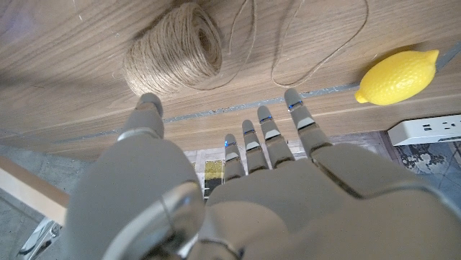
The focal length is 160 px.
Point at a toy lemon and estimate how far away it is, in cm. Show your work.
Location: (397, 75)
Endpoints: (388, 57), (408, 97)
Apparent size = √((408 - 388)² + (97 - 57)²) = 45 px
True size ≈ 5.8 cm
Distance from the camera = focal length × true size / apparent size = 160 × 5.8 / 45 = 20.6 cm
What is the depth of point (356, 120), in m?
0.42
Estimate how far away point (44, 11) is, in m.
0.17
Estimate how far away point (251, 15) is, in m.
0.18
